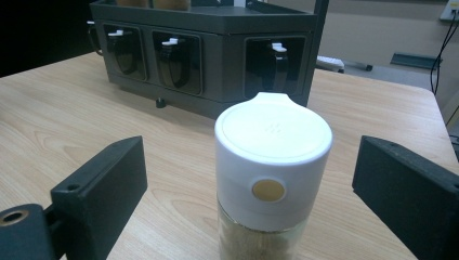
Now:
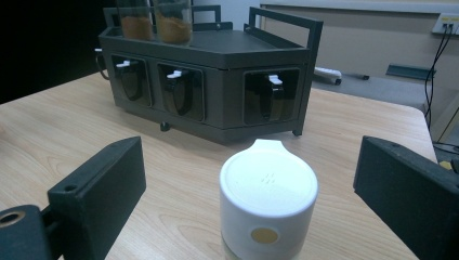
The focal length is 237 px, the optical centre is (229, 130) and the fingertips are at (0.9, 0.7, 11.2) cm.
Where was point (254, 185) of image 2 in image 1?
[257, 134]
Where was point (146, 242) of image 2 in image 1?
[136, 216]
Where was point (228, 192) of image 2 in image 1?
[226, 140]
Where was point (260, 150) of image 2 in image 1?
[263, 102]
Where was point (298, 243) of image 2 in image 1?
[307, 204]
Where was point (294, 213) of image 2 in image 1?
[305, 162]
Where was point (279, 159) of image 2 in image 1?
[286, 110]
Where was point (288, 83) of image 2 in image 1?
[293, 53]
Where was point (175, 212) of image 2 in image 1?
[169, 187]
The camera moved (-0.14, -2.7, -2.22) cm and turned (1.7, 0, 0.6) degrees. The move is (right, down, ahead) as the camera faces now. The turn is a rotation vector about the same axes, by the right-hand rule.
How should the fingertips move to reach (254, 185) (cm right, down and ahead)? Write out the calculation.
Match in image 1: (257, 134)
Lens distortion: small
Without the rotation = (257, 134) rotated by (-1.7, 0, -0.6) degrees = (257, 141)
Disparity in y = 141 - 185 = -44 px
Pixels from centre = 141 - 130 = 11 px
Depth = (focal length * move down - pixels from centre * move ahead) / disparity = (237 * (-2.7) - 11 * (-2.22)) / (-44) = (-639.9 - (-24.42)) / (-44) = -615.48 / (-44) = 14.0 cm
Right of the camera = (x - centre x) * depth / focal length = (254 - 229) * 14.0 / 237 = 1.5 cm
Down from the camera = (y - centre y) * depth / focal length = (185 - 130) * 14.0 / 237 = 3.2 cm
Offset = (right, down, depth) - fingertips = (1.5, 3.2, 14.0) - (0.9, 0.7, 11.2) = (0.6, 2.5, 2.8) cm
Between the fingers? no
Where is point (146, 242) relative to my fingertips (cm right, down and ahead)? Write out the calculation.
Match in image 1: (136, 216)
Lens distortion: small
Without the rotation = (136, 216) rotated by (-1.7, 0, -0.6) degrees = (136, 225)
Disparity in y = 225 - 242 = -17 px
Pixels from centre = 225 - 130 = 95 px
Depth = (focal length * move down - pixels from centre * move ahead) / disparity = (237 * (-2.7) - 95 * (-2.22)) / (-17) = (-639.9 - (-210.9)) / (-17) = -429 / (-17) = 25.2 cm
Right of the camera = (x - centre x) * depth / focal length = (146 - 229) * 25.2 / 237 = -8.8 cm
Down from the camera = (y - centre y) * depth / focal length = (242 - 130) * 25.2 / 237 = 11.9 cm
Offset = (right, down, depth) - fingertips = (-8.8, 11.9, 25.2) - (0.9, 0.7, 11.2) = (-9.7, 11.2, 14.0) cm
Between the fingers? no
